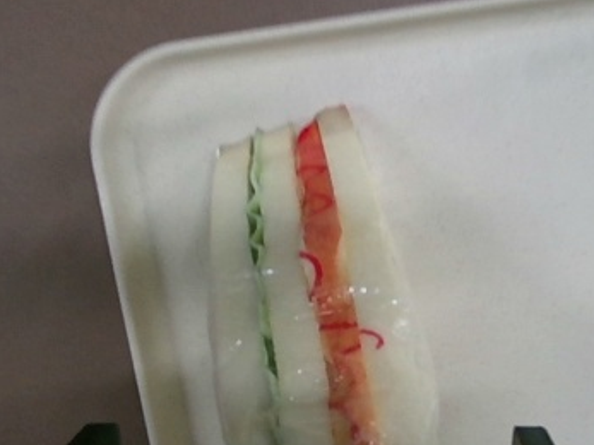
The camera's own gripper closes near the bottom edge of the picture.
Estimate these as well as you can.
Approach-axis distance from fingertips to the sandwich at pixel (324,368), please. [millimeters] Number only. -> 6
